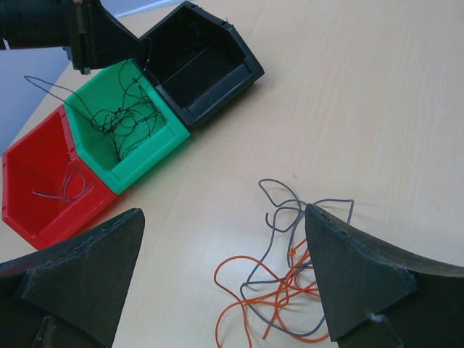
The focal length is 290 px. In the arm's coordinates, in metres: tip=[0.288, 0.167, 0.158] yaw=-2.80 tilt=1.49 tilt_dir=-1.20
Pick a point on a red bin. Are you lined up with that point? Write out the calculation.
Red bin: pixel (54, 195)
Going straight down, the gripper lands at: (289, 277)
Gap right in the image ≈ -0.349 m
Gap up in the image ≈ 0.162 m
Image right, in the arm's axes = (cos(yaw), sin(yaw)) = (cos(-2.80), sin(-2.80)) = (-0.942, -0.335)
Image up, in the arm's axes = (-sin(yaw), cos(yaw)) = (0.335, -0.942)
Move = gap right · image right + gap up · image up = -0.349 · (-0.942, -0.335) + 0.162 · (0.335, -0.942) = (0.383, -0.036) m
Goal = tip + move = (0.288, 0.167) + (0.383, -0.036) = (0.671, 0.131) m
Length of the move = √(0.383² + (-0.036)²) = 0.385 m
Lined up (within 0.02 m)? 0.385 ≥ 0.02, so no
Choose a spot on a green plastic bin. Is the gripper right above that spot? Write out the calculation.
Green plastic bin: pixel (143, 148)
Going straight down, the gripper lands at: (289, 277)
Gap right in the image ≈ -0.147 m
Gap up in the image ≈ 0.157 m
Image right, in the arm's axes = (cos(yaw), sin(yaw)) = (cos(-2.80), sin(-2.80)) = (-0.942, -0.335)
Image up, in the arm's axes = (-sin(yaw), cos(yaw)) = (0.335, -0.942)
Move = gap right · image right + gap up · image up = -0.147 · (-0.942, -0.335) + 0.157 · (0.335, -0.942) = (0.191, -0.099) m
Goal = tip + move = (0.288, 0.167) + (0.191, -0.099) = (0.479, 0.068) m
Length of the move = √(0.191² + (-0.099)²) = 0.215 m
Lined up (within 0.02 m)? 0.215 ≥ 0.02, so no
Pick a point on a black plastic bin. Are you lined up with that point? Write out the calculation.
Black plastic bin: pixel (201, 65)
Going straight down, the gripper lands at: (289, 277)
Gap right in the image ≈ -0.095 m
Gap up in the image ≈ 0.335 m
Image right, in the arm's axes = (cos(yaw), sin(yaw)) = (cos(-2.80), sin(-2.80)) = (-0.942, -0.335)
Image up, in the arm's axes = (-sin(yaw), cos(yaw)) = (0.335, -0.942)
Move = gap right · image right + gap up · image up = -0.095 · (-0.942, -0.335) + 0.335 · (0.335, -0.942) = (0.202, -0.284) m
Goal = tip + move = (0.288, 0.167) + (0.202, -0.284) = (0.490, -0.117) m
Length of the move = √(0.202² + (-0.284)²) = 0.349 m
Lined up (within 0.02 m)? 0.349 ≥ 0.02, so no
